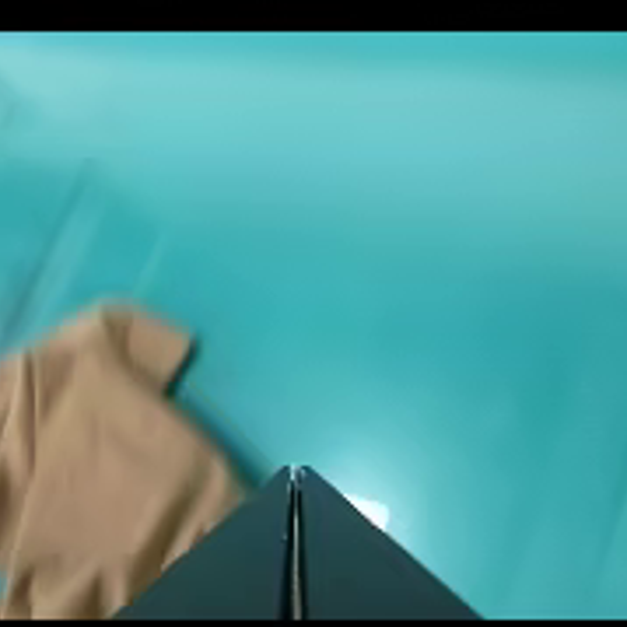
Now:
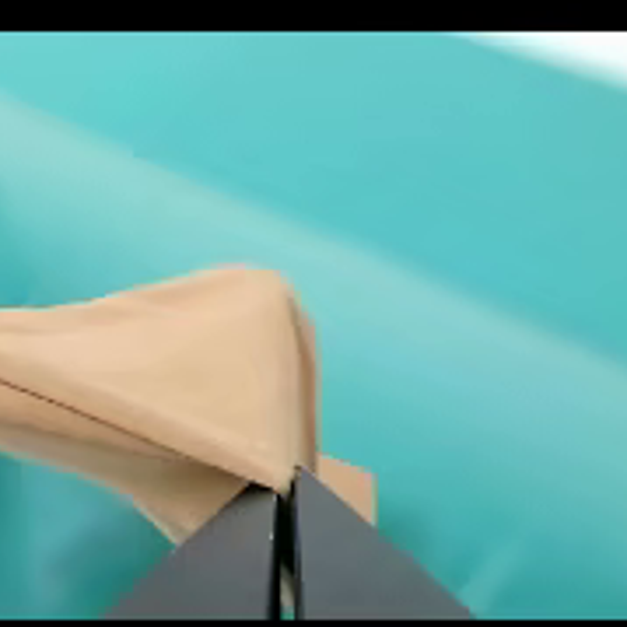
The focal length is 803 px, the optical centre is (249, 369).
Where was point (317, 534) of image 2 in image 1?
on the gripper
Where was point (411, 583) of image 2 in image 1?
on the gripper
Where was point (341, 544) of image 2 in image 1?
on the gripper
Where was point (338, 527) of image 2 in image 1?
on the gripper
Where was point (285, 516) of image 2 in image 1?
on the gripper
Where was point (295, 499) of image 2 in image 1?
on the gripper
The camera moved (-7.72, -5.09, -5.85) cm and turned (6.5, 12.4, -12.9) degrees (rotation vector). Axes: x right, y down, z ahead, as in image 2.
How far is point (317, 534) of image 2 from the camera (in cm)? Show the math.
Match in image 1: it moves with the camera, so can't triangulate
Estimated depth ~ 13.6 cm
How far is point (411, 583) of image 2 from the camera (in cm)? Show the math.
Match in image 1: it moves with the camera, so can't triangulate
Estimated depth ~ 11.4 cm
